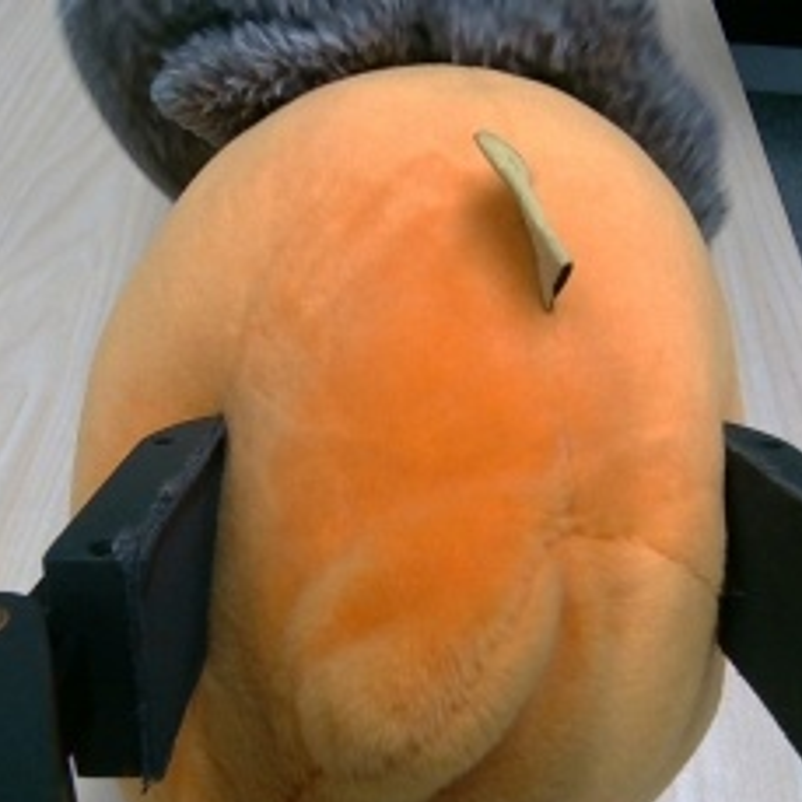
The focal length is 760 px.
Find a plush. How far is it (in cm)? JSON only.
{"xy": [457, 688], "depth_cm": 7.3}
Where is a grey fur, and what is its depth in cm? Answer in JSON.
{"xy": [194, 64], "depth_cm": 11.0}
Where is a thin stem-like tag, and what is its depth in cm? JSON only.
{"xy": [551, 253], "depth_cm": 7.7}
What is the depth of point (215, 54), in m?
0.110
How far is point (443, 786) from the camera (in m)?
0.075
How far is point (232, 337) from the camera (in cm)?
8.9
